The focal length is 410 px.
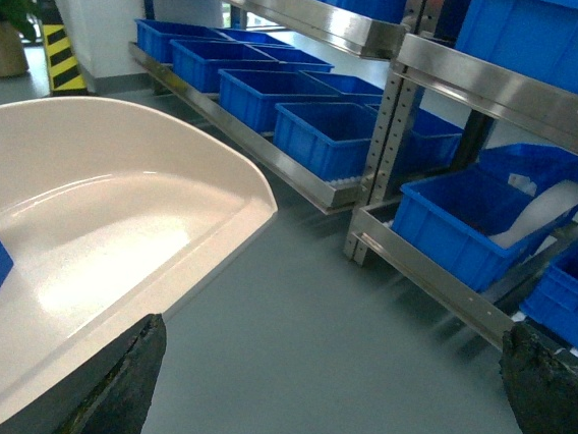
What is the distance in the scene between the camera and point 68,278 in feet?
0.802

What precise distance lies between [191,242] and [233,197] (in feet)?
0.161

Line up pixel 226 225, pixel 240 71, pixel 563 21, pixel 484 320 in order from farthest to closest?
pixel 240 71, pixel 484 320, pixel 563 21, pixel 226 225

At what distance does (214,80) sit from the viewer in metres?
2.093

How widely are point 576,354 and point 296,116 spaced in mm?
1168

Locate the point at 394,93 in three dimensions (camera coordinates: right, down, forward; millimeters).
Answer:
(328, -385, 1272)

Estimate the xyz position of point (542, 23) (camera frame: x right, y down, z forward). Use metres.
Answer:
(0.522, -0.397, 0.834)

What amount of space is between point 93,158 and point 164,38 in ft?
7.563

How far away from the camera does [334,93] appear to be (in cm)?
202.0

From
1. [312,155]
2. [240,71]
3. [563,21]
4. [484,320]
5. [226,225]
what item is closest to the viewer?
[226,225]

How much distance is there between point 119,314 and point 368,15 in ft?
4.126

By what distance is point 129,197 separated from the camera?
0.978 ft

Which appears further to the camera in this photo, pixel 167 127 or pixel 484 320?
pixel 484 320

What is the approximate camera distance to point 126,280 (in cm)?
24.7

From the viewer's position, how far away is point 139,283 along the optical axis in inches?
9.61

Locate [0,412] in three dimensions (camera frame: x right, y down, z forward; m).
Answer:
(-0.125, 0.085, 0.175)

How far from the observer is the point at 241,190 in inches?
11.62

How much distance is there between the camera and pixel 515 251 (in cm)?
106.1

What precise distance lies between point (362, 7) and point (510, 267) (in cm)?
90.4

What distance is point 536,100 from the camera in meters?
0.846

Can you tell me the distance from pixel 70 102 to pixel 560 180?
5.277 feet

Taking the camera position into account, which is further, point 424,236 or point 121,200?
point 424,236

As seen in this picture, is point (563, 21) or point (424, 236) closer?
point (563, 21)
